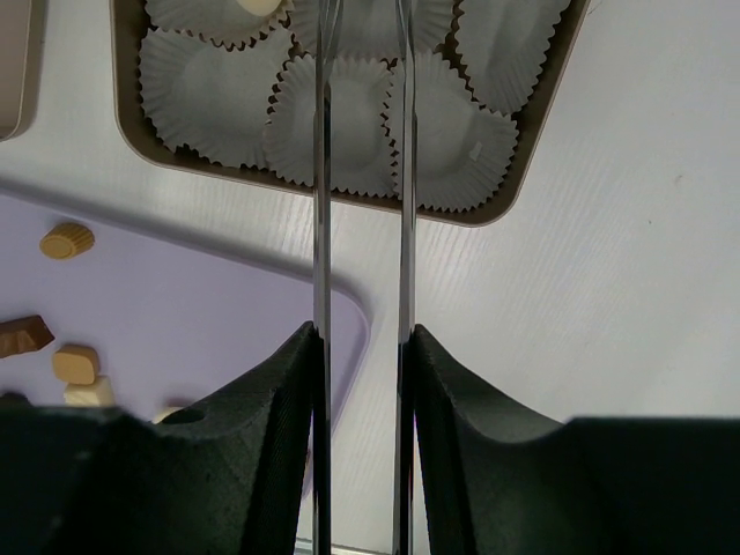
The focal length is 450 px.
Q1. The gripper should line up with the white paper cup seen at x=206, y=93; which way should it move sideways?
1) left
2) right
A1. 1

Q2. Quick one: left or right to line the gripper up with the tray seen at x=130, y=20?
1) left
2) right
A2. 1

